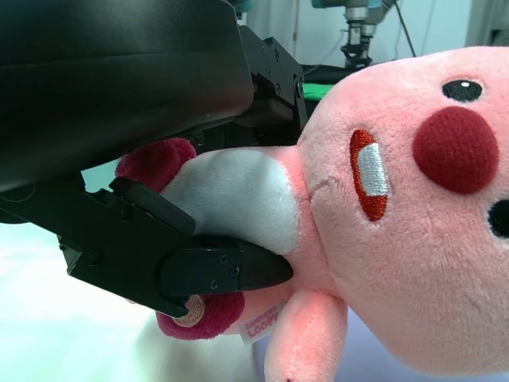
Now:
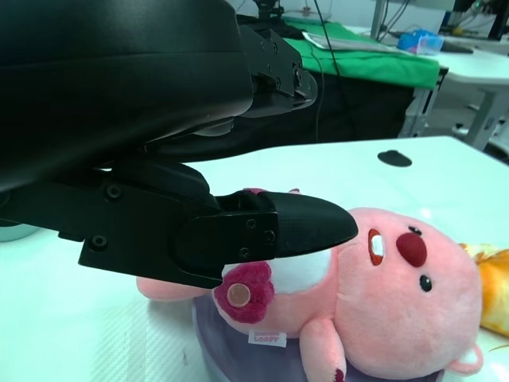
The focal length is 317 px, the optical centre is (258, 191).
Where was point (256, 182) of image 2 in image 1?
hidden
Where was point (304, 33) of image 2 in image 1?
hidden
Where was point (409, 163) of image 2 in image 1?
out of view
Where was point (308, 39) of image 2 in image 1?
hidden
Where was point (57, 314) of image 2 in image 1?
[111, 316]
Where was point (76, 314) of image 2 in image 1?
[129, 320]
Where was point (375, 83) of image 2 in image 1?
hidden
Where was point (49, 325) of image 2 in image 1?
[101, 326]
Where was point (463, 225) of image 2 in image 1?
out of view
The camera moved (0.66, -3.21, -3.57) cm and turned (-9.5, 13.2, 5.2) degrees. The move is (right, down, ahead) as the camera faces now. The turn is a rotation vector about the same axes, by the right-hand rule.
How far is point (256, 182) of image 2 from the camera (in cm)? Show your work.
Match in image 1: hidden, so can't triangulate
Depth: about 46.9 cm
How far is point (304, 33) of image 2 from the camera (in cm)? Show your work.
Match in image 1: hidden, so can't triangulate
Depth: about 106.4 cm
